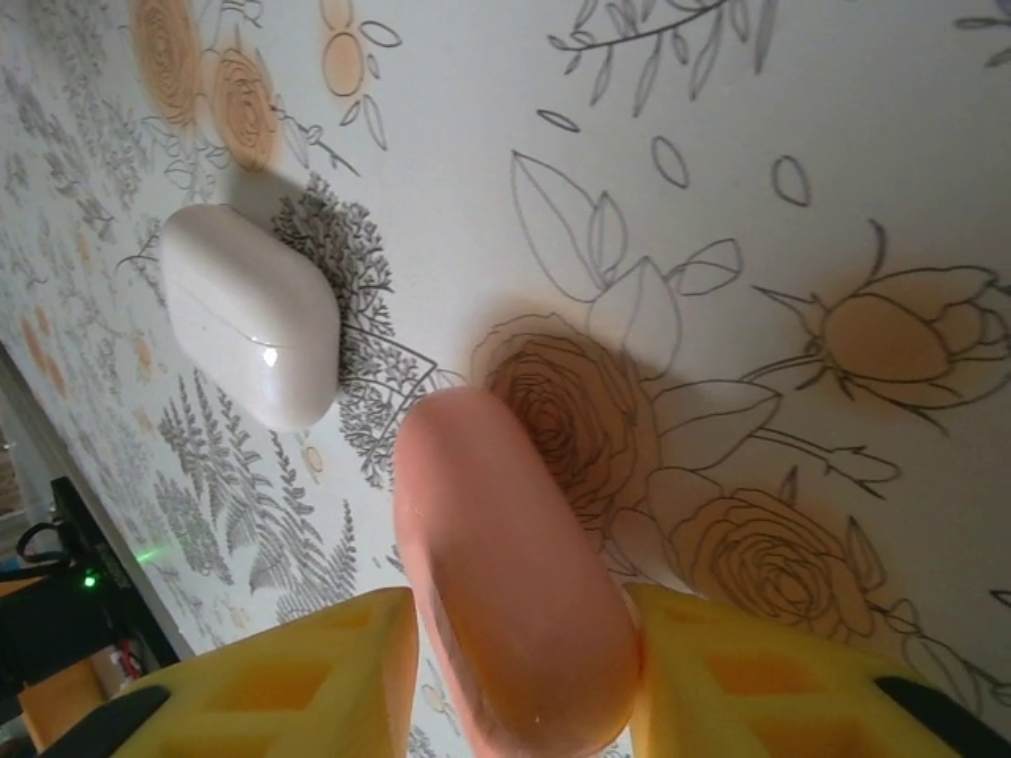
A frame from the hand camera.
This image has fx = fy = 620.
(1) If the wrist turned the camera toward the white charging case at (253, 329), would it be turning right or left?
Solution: left
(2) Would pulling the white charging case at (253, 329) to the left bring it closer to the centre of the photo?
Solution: no
